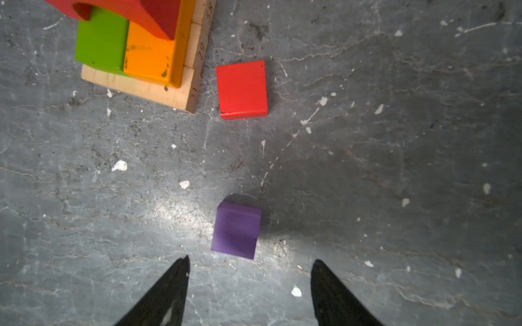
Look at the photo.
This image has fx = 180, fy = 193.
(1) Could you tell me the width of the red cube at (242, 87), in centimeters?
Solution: 3.0 centimeters.
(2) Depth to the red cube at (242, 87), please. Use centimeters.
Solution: 11.3 centimeters.
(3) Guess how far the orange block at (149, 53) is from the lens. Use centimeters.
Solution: 10.2 centimeters.
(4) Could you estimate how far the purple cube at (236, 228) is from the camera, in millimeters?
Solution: 121 millimeters.
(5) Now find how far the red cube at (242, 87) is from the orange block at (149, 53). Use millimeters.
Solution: 54 millimeters.
